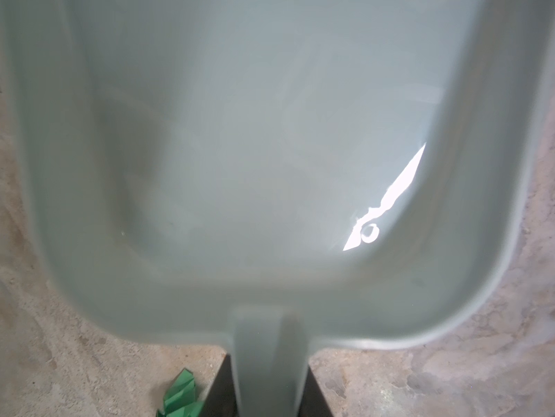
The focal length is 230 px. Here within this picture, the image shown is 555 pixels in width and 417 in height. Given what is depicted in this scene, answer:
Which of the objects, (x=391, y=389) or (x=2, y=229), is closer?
(x=2, y=229)

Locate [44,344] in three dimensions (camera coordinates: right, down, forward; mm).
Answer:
(-155, 84, 139)

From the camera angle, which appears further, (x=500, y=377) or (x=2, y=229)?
(x=500, y=377)

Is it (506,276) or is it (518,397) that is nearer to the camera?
(506,276)

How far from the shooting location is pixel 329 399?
15.6 cm

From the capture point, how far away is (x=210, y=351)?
14.2cm

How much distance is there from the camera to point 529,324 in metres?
0.144

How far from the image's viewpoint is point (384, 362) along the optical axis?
0.149m

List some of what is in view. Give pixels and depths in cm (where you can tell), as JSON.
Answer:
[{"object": "green scrap", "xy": [179, 394], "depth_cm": 14.8}, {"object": "pale blue dustpan", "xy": [263, 162]}]

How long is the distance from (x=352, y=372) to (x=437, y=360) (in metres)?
0.053

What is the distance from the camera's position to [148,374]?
5.77 inches

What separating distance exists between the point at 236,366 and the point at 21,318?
0.163 m

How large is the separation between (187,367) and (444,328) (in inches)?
5.97

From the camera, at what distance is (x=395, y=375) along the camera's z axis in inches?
5.97

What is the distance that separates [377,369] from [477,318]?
65 millimetres

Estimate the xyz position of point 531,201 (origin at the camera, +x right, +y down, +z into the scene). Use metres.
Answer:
(0.125, -0.003, 0.125)

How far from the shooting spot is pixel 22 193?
10.8 cm

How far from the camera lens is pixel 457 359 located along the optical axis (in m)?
0.149
